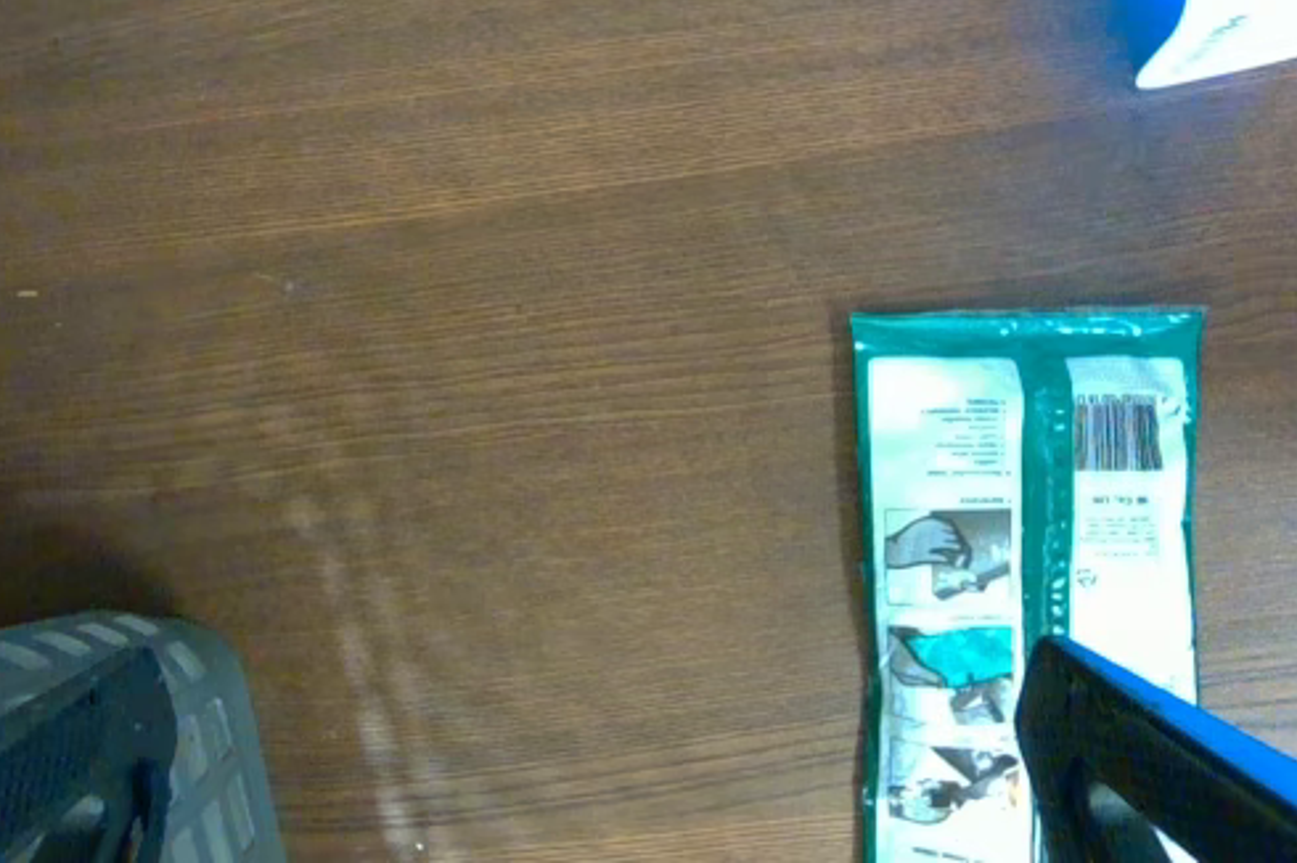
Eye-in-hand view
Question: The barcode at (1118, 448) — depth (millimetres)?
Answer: Roughly 346 mm from the viewpoint.

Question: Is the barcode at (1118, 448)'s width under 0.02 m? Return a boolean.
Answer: false

